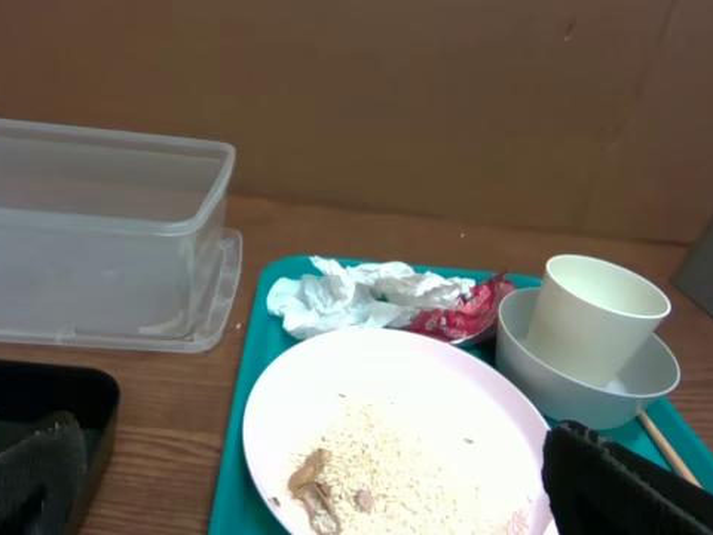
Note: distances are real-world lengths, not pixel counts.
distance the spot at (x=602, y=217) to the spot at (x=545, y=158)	12 cm
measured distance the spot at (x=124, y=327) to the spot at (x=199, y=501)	15 cm
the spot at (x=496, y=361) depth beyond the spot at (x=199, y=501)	12 cm
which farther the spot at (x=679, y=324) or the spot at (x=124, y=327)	The spot at (x=679, y=324)
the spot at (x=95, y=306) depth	34 cm
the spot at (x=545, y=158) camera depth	60 cm
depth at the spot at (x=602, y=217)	65 cm
